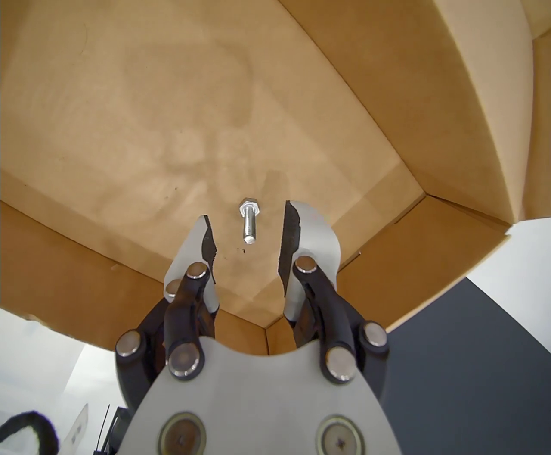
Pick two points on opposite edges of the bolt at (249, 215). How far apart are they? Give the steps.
Real span ≈ 3.2 cm
Endpoints: (248, 198), (253, 243)
Span in pixels = √((253 − 248)² + (243 − 198)²) = 45 px
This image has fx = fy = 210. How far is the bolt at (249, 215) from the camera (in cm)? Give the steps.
Depth = focal length × real span ÷ span in pixels = 210 × 3.2 ÷ 45 = 14.9 cm
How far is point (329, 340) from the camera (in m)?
0.062
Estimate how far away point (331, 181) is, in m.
0.149
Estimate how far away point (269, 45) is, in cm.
10.8
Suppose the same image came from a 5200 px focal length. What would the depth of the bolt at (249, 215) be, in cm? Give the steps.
Depth = focal length × real span ÷ span in pixels = 5200 × 3.2 ÷ 45 = 369.8 cm
